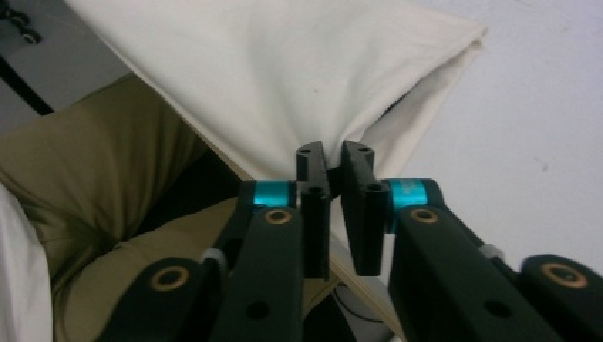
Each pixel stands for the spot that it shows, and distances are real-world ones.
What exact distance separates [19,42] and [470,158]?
1501mm

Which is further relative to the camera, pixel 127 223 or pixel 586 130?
pixel 127 223

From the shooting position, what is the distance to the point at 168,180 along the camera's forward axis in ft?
1.185

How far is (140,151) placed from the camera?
1.106ft

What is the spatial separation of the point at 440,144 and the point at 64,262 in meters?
0.325

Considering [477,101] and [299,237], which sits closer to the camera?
[299,237]

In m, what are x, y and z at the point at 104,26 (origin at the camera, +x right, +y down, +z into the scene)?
(-0.129, -0.095, 0.202)

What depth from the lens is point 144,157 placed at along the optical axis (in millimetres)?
339

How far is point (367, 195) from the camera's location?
7.8cm

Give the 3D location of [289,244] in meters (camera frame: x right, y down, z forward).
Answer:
(-0.002, 0.015, 0.062)

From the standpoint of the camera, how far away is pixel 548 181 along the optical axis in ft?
0.480

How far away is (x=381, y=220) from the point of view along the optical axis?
0.263 ft

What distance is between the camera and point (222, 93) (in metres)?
0.171

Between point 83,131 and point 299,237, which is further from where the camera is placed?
point 83,131

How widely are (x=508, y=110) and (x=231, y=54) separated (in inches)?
6.49

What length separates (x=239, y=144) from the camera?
0.155 metres

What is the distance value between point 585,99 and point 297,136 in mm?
168
